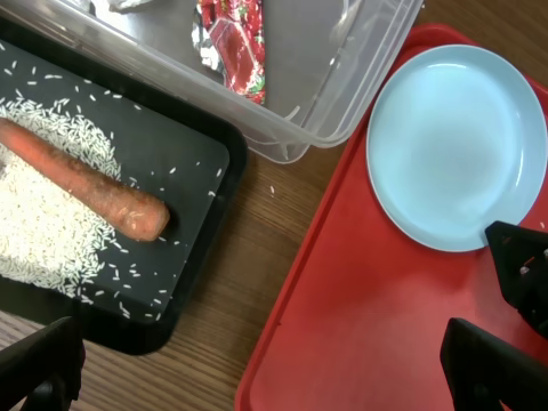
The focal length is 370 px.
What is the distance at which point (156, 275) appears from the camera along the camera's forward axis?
0.997 ft

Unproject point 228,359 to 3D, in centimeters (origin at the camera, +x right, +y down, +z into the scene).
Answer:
(-4.0, 13.4, 32.2)

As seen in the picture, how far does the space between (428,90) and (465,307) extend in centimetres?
21.2

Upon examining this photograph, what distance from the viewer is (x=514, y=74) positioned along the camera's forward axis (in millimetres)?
342

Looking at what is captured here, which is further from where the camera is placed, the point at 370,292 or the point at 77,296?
the point at 370,292

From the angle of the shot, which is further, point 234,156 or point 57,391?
point 234,156

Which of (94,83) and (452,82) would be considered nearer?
(94,83)

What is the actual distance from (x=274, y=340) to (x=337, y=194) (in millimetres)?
141

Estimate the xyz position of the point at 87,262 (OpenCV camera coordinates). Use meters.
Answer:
(-0.149, 0.045, 0.291)

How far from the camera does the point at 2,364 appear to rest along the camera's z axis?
2.64 inches

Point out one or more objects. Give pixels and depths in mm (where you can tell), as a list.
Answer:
- black tray [199,247]: 305 mm
- red wrapper [236,41]: 294 mm
- carrot [82,182]: 264 mm
- clear tub [322,97]

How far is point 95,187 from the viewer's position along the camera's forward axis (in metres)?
0.264

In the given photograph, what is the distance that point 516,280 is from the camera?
28.1 centimetres

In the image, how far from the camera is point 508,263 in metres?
0.296

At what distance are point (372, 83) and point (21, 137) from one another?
0.247 m

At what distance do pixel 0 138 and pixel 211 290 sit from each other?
0.196m

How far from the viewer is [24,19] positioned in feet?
0.901

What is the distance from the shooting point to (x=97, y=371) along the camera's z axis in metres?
0.300
